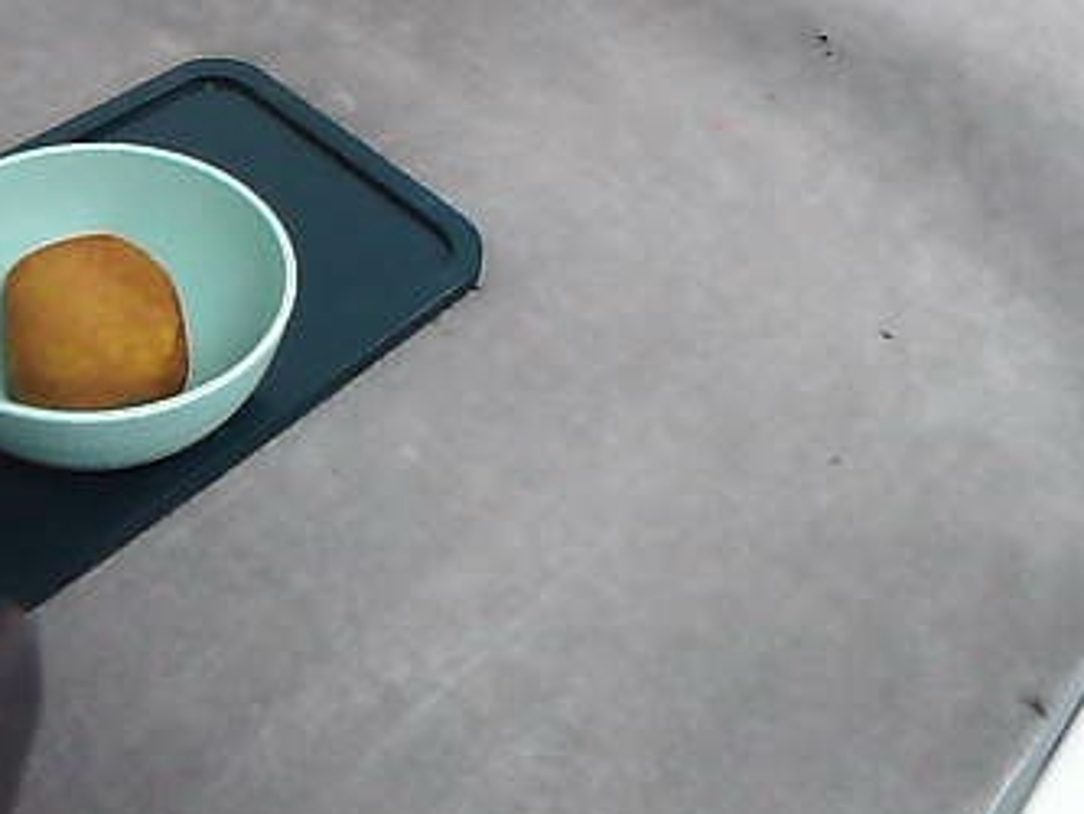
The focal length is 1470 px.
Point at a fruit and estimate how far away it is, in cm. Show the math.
Position in the image: (92, 323)
Endpoints: (1, 322), (183, 322)
Apparent span = 183 - 1 = 182 px
Physical span ≈ 5.6 cm
Distance = focal length · physical span / apparent span = 1470 · 5.6 / 182 = 45.2 cm
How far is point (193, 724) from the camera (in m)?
0.428
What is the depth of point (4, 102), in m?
0.594
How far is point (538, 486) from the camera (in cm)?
50.9
